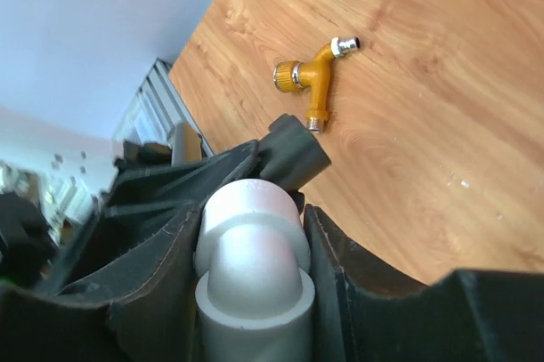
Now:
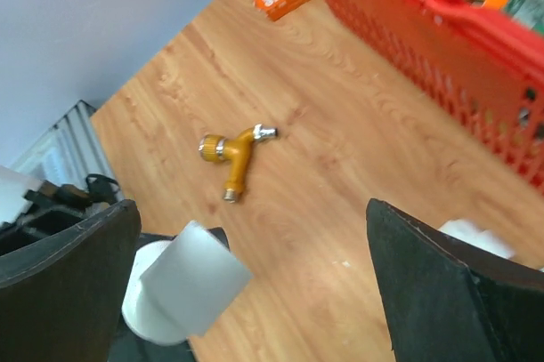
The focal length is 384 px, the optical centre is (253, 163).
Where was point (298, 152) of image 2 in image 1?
[388, 60]
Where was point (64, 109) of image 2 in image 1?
[144, 72]
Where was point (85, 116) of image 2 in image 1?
[164, 74]
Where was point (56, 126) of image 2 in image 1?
[141, 90]
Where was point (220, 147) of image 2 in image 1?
[295, 73]
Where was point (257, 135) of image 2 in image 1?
[336, 51]
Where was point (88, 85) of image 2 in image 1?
[161, 41]
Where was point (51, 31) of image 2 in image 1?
out of view
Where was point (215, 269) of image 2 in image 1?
moved
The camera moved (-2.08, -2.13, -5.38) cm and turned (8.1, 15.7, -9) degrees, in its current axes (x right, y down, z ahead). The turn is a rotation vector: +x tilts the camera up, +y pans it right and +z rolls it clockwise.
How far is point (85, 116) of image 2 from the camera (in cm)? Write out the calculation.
In image 1: (164, 74)
Lens distortion: small
Without the rotation = (164, 74) rotated by (-8.1, -15.7, 9) degrees = (60, 101)
Shift in x = 60 - 85 = -25 px
Pixels from centre = 60 - 253 = -193 px
Depth = (focal length × move right - pixels from centre × move ahead) / shift = (384 × (-2.08) - (-193) × (-5.38)) / (-25) = (-798.72 - 1038.34) / (-25) = -1837.06 / (-25) = 73.5 cm
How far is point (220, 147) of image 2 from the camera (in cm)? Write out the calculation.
In image 1: (295, 73)
Lens distortion: small
Without the rotation = (295, 73) rotated by (-8.1, -15.7, 9) degrees = (199, 128)
Shift in x = 199 - 220 = -21 px
Pixels from centre = 199 - 253 = -54 px
Depth = (focal length × move right - pixels from centre × move ahead) / shift = (384 × (-2.08) - (-54) × (-5.38)) / (-21) = (-798.72 - 290.52) / (-21) = -1089.24 / (-21) = 51.9 cm
